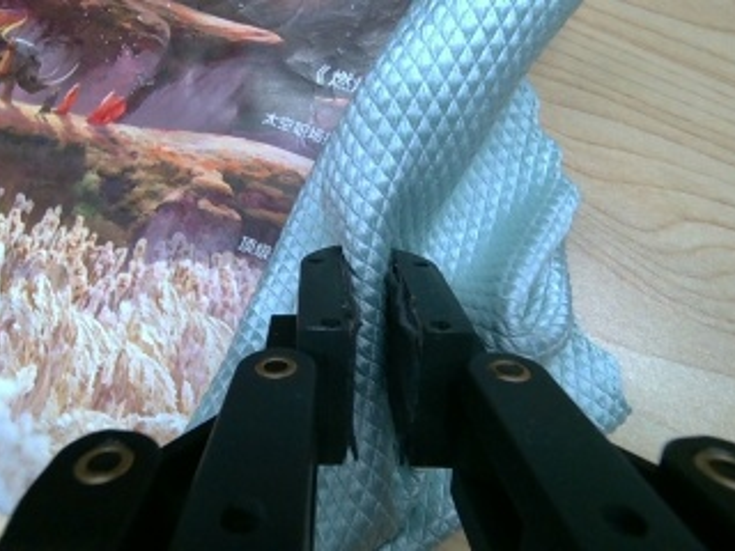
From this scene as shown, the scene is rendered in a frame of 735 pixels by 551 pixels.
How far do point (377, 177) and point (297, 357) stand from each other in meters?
0.042

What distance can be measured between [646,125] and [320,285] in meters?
0.114

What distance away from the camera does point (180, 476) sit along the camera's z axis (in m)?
0.061

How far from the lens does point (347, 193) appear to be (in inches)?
3.89

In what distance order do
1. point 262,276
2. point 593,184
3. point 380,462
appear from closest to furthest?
point 380,462
point 262,276
point 593,184

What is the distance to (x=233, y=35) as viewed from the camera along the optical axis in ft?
0.433

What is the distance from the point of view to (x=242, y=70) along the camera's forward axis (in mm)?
129

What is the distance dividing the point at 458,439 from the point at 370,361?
0.022 meters

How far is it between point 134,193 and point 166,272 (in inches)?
0.85

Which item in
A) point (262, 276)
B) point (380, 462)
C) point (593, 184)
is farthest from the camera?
point (593, 184)

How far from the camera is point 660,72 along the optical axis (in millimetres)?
150

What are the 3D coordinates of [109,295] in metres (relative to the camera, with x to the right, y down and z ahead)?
(-0.063, 0.005, 0.117)

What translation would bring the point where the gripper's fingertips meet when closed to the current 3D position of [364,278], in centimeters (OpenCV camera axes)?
(0.1, -0.6, -1.6)

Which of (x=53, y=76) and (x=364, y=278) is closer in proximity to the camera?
(x=364, y=278)

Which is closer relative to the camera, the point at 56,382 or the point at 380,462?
the point at 380,462

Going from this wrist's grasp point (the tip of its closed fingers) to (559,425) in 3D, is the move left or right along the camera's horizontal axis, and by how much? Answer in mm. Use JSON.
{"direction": "right", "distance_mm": 23}

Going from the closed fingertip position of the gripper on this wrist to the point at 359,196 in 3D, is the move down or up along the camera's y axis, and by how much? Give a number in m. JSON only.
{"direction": "up", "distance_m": 0.022}

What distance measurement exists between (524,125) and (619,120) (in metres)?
0.050

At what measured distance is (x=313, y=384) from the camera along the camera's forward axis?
6.4 centimetres

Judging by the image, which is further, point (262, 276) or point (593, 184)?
point (593, 184)

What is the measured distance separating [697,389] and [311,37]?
131 millimetres

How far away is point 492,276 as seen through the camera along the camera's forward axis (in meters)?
0.106

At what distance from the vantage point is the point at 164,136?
12.4 cm

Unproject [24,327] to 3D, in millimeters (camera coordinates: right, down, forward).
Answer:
(-83, 13, 114)

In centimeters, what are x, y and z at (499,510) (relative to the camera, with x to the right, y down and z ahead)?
(1.7, 3.0, 6.5)

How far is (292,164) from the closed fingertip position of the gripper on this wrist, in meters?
0.040

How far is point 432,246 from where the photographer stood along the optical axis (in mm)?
105
